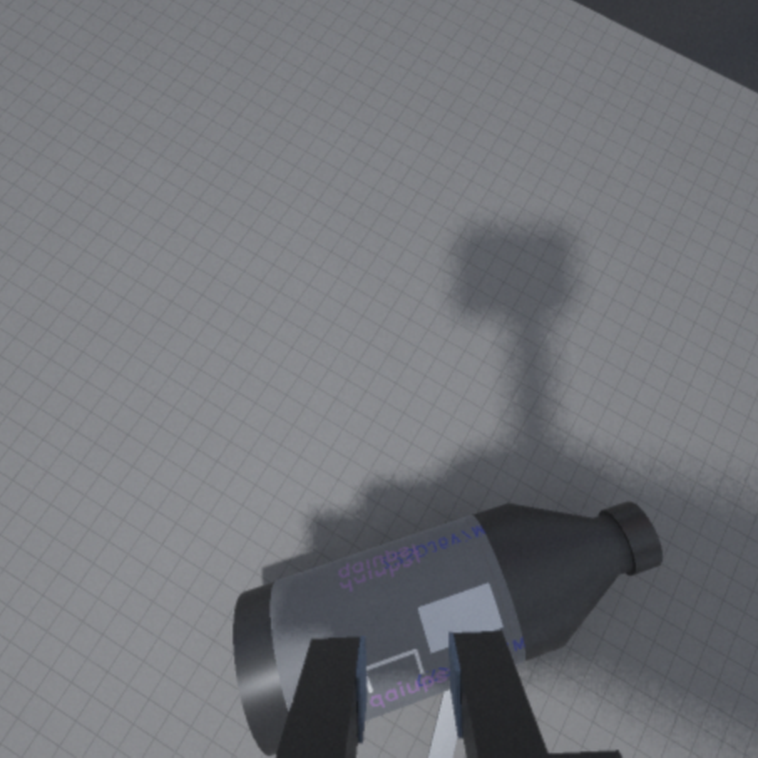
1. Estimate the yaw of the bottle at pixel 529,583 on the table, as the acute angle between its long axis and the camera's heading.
Around 75°.
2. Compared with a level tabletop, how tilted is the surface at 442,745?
Around 1°.
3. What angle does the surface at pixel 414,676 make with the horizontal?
Around 29°.
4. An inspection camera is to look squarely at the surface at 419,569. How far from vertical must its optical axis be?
Around 41°.
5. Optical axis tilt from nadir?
Around 11°.
